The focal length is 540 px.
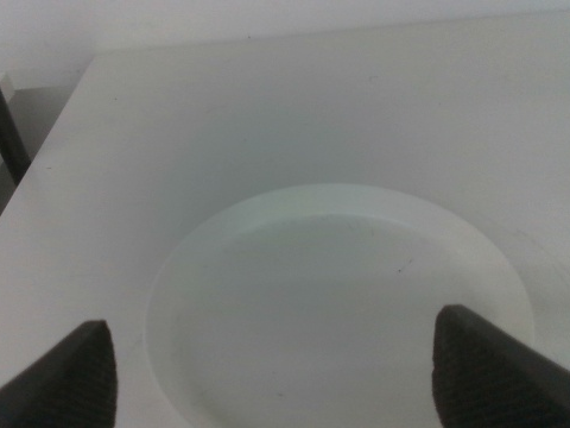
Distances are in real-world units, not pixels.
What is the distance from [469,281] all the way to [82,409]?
9.17 inches

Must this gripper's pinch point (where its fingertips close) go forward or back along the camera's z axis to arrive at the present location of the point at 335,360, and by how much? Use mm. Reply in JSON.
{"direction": "forward", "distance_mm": 136}

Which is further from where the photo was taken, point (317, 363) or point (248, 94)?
point (248, 94)

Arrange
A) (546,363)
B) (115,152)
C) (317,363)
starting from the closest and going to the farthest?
1. (546,363)
2. (317,363)
3. (115,152)

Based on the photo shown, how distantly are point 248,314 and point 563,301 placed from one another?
0.159 metres

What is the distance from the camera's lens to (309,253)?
317mm

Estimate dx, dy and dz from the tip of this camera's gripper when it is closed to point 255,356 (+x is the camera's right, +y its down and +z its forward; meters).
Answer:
(-0.013, 0.038, 0.141)

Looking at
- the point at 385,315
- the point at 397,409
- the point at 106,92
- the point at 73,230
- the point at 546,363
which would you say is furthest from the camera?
the point at 106,92

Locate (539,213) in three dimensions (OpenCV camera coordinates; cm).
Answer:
(15.4, 0.0, 33.5)

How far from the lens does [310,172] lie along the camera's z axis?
1.284 ft

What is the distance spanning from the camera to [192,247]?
1.028ft

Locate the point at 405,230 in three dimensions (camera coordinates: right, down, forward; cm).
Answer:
(7.2, 1.0, 32.4)

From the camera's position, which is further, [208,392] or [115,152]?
[115,152]

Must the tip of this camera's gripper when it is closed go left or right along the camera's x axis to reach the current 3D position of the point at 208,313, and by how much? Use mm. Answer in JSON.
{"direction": "left", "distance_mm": 39}

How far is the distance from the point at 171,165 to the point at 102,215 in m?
0.071

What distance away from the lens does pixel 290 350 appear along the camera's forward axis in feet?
0.860

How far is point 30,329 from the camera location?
0.289 meters

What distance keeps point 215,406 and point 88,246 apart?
156 millimetres

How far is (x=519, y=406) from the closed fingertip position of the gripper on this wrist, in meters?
0.051

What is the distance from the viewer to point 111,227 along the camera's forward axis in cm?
35.7

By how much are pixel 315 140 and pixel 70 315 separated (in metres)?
0.225

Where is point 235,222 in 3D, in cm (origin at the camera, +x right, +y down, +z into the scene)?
(-3.1, 0.6, 33.2)

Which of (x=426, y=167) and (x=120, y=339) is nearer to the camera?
(x=120, y=339)

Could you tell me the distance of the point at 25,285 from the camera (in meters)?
0.318

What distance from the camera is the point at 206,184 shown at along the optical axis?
0.389 meters

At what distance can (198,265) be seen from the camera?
0.310 m

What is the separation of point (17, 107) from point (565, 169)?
1.979 ft
